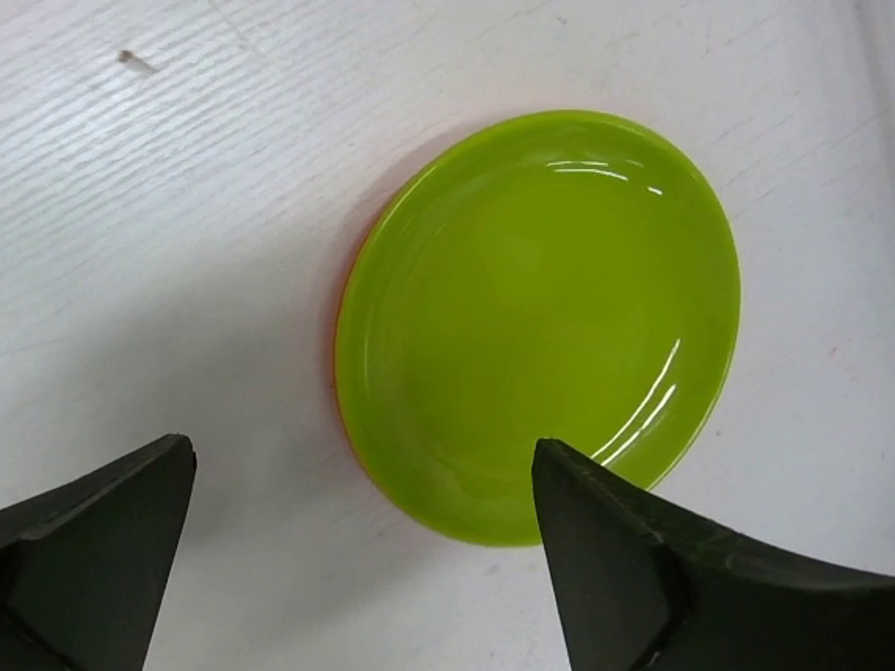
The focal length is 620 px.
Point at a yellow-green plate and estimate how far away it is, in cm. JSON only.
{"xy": [541, 289], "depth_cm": 21.6}
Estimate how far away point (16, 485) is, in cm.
19.5
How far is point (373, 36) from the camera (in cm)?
18.6
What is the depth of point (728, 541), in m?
0.083
